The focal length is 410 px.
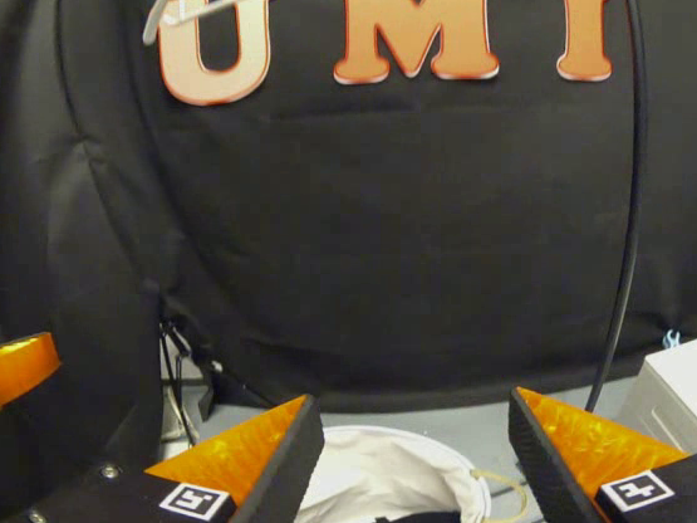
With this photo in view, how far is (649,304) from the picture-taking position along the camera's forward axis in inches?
41.68

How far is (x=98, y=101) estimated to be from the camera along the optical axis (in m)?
0.819

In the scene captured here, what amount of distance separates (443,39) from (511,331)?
3.011 ft

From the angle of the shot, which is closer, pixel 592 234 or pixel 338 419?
pixel 592 234

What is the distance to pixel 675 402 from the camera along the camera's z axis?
48.0cm

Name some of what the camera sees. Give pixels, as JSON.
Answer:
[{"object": "hamper", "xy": [477, 494]}]

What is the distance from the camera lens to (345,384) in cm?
124.4

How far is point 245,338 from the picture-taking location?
116.0 centimetres

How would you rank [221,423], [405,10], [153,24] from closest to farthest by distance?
1. [153,24]
2. [405,10]
3. [221,423]

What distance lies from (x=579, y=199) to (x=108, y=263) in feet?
4.159

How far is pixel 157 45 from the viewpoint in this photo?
2.536 ft

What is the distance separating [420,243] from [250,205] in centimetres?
43.0

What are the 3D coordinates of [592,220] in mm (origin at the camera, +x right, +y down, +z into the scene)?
(644, -108, 928)

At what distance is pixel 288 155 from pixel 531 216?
24.47 inches

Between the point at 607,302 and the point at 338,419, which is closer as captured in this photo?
the point at 607,302

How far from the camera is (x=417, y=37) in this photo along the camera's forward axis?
29.02 inches

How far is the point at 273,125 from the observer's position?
86.2cm

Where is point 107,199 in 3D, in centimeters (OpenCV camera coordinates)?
(-66.1, -16.4, 94.3)
